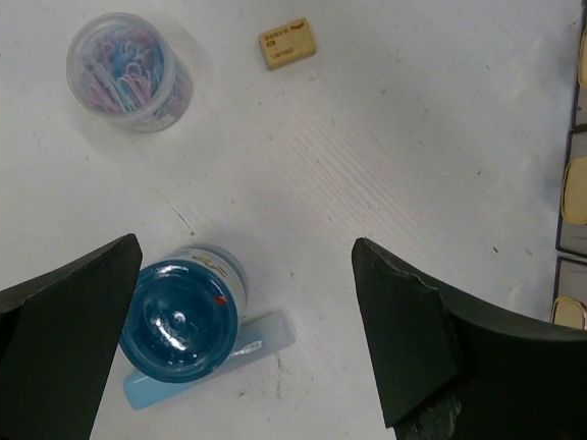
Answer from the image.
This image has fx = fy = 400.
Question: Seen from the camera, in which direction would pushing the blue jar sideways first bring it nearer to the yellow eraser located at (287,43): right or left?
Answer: right

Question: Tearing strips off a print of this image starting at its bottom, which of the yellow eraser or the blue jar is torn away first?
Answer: the blue jar

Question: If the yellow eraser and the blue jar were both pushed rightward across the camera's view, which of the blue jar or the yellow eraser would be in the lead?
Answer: the yellow eraser

